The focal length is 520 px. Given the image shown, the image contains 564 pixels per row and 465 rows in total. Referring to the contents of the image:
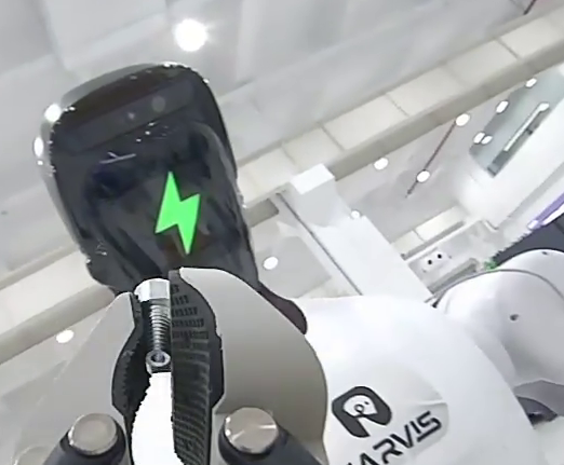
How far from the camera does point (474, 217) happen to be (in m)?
6.950

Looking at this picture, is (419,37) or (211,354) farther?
(419,37)

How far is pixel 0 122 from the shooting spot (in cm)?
369.0

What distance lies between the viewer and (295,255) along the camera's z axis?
6152mm

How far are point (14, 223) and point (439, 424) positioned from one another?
15.422ft

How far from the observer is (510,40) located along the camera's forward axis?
6.290 m

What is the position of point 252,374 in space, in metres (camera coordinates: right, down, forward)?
(-0.007, 0.027, 0.095)

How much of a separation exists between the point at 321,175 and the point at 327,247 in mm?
737

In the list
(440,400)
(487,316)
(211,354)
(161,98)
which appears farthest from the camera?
(487,316)

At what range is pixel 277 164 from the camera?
5.615 m

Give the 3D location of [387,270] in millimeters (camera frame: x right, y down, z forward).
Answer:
(973, 403, 5296)

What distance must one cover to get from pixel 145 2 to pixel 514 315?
3.932 metres

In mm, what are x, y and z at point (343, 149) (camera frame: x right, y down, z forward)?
(558, -829, 5691)

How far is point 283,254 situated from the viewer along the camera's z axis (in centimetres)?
620.9

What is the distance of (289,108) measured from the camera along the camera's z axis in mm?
5512

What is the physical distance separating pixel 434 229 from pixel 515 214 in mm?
954

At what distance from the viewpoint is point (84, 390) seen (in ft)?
0.296

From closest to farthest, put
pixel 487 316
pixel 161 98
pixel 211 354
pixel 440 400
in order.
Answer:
pixel 211 354 → pixel 440 400 → pixel 161 98 → pixel 487 316

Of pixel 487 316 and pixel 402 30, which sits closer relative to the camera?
pixel 487 316

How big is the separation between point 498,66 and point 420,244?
2.179m

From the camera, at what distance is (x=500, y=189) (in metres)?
6.959

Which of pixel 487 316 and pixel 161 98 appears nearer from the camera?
pixel 161 98

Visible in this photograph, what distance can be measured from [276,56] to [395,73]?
1.793 meters
